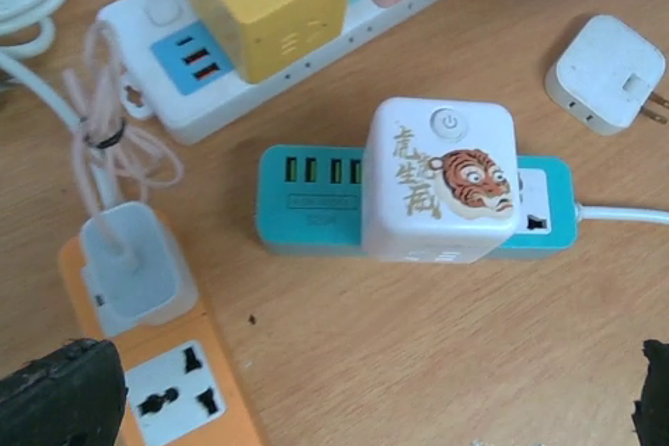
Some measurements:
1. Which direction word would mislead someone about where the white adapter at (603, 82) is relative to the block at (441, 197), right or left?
left
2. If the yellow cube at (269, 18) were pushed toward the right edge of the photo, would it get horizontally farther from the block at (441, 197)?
no
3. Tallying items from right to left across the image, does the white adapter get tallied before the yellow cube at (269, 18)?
yes
